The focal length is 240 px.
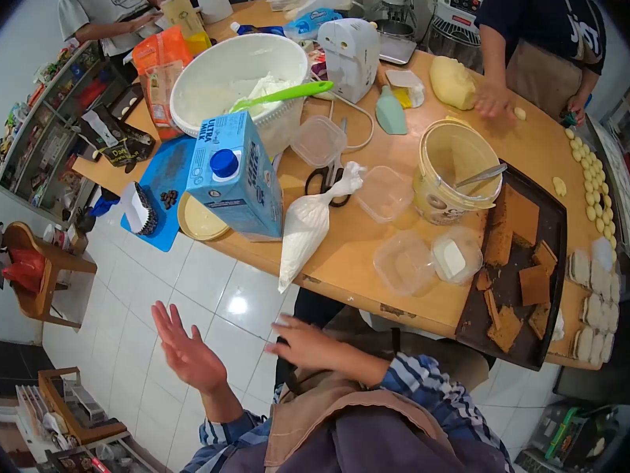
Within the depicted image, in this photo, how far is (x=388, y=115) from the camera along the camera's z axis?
0.427 meters

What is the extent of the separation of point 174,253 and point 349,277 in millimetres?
1177

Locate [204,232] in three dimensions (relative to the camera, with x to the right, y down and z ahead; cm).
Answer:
(-20.1, -0.7, 40.7)

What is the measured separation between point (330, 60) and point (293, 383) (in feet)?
2.125

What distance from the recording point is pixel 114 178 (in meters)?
0.485

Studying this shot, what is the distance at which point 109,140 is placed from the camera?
394 mm

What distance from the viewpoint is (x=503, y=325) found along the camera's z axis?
28.9 centimetres

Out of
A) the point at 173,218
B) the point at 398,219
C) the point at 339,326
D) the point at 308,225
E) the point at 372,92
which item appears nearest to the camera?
the point at 308,225

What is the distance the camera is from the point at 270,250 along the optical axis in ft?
1.297

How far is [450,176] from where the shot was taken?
38.4 cm

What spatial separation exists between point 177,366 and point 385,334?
0.495m

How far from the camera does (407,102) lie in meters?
0.438

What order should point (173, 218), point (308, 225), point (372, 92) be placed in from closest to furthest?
1. point (308, 225)
2. point (173, 218)
3. point (372, 92)

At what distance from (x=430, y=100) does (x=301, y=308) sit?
1.983ft

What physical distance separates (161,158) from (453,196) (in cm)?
58.8

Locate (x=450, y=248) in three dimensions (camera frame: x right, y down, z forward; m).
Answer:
(0.218, 0.019, 0.345)

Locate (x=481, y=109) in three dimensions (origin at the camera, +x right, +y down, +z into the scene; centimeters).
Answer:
(34.3, -26.2, 35.9)

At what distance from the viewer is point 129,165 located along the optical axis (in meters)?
0.483

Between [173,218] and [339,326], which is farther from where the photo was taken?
[339,326]

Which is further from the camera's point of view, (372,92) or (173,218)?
(372,92)

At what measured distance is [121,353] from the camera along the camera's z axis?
0.985m

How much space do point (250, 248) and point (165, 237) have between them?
18.1 cm
